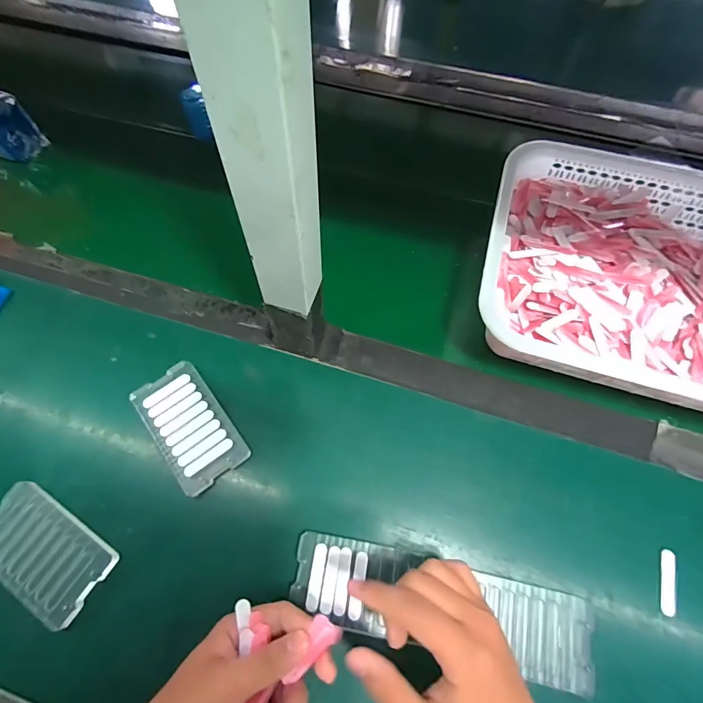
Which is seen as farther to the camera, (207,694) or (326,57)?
(326,57)

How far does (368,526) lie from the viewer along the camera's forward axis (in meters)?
0.357

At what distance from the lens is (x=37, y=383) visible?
0.404 m

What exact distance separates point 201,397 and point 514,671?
1.080 ft

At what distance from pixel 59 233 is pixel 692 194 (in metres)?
0.870

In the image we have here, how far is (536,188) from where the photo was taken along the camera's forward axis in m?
0.468

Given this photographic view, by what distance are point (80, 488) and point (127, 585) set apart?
0.331ft

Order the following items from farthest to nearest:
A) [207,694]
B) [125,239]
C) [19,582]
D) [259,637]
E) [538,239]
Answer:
[125,239] > [538,239] > [19,582] > [259,637] > [207,694]

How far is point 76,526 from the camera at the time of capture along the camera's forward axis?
1.108ft

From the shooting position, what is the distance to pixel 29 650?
31.1cm

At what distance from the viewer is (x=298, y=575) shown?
33.3 cm

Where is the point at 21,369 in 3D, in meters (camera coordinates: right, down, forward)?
(-0.357, 0.020, 0.411)

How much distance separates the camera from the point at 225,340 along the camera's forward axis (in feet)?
1.396

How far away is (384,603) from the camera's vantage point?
25.6cm

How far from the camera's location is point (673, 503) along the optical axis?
1.235 ft

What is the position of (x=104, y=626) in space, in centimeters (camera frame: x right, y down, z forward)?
(-21.0, 23.4, 31.9)

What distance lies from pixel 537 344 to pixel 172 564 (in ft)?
1.275

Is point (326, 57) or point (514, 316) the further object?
point (326, 57)

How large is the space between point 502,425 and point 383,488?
0.129 m

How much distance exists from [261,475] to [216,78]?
311 mm

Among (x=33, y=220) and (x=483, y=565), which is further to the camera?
(x=33, y=220)

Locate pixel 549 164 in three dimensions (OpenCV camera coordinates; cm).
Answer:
(22.4, -21.1, 46.7)

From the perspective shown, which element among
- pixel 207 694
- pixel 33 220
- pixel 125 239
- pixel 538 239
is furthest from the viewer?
pixel 125 239
